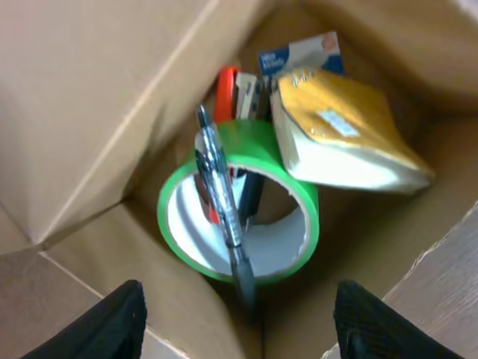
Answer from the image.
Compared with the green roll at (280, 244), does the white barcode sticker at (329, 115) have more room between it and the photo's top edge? no
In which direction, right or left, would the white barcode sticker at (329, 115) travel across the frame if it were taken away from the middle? right
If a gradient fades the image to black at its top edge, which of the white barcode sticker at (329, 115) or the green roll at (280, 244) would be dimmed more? the white barcode sticker
